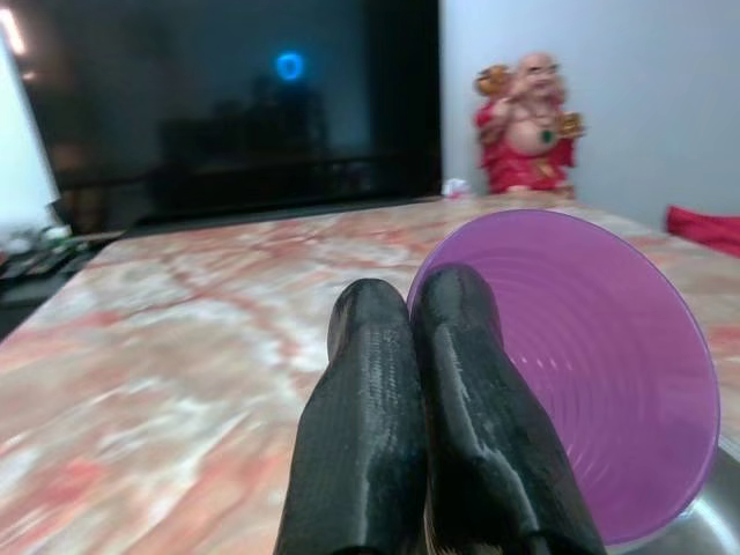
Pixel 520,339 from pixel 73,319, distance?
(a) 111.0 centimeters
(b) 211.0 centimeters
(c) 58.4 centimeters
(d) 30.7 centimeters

c

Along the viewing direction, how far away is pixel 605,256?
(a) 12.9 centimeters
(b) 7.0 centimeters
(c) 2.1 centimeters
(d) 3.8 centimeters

a

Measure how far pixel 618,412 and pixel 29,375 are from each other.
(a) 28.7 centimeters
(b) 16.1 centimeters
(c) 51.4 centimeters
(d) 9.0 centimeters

c

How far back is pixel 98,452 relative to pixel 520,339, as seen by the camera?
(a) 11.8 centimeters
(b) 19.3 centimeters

b

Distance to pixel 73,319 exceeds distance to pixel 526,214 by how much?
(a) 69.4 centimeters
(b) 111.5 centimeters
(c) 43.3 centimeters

c

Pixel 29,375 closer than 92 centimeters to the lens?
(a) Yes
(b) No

a

